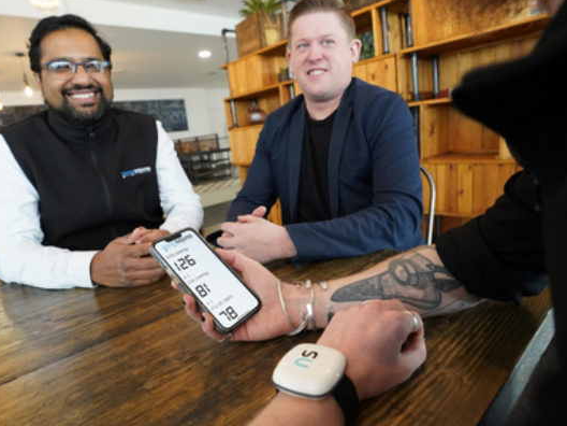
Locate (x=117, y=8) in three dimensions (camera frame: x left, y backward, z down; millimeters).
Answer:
(2282, -5210, -2822)

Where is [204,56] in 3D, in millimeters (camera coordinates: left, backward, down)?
(1721, -8208, -3428)

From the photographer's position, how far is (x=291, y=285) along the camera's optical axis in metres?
0.75

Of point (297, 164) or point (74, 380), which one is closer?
point (74, 380)

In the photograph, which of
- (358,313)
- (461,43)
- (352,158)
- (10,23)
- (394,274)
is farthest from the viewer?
(10,23)

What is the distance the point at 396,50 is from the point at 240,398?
2882mm

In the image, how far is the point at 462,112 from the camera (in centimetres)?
35

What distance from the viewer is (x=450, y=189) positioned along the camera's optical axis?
8.64ft

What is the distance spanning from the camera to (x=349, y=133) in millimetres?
1436

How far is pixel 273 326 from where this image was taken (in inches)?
25.6

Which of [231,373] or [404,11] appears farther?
[404,11]

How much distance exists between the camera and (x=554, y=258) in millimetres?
280

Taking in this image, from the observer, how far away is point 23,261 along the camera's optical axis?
3.76 ft

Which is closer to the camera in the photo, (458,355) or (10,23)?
(458,355)

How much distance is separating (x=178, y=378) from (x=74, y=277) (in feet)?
2.14

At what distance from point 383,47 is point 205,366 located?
275 centimetres

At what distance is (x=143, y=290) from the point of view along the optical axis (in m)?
0.98

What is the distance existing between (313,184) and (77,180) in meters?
0.96

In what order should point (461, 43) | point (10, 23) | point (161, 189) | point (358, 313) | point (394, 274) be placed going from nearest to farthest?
point (358, 313) < point (394, 274) < point (161, 189) < point (461, 43) < point (10, 23)

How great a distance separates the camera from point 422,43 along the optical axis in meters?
2.55

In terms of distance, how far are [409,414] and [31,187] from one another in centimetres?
155

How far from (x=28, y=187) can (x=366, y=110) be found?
132 centimetres

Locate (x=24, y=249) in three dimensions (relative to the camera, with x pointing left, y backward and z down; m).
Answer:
(0.83, -1.21, 0.11)
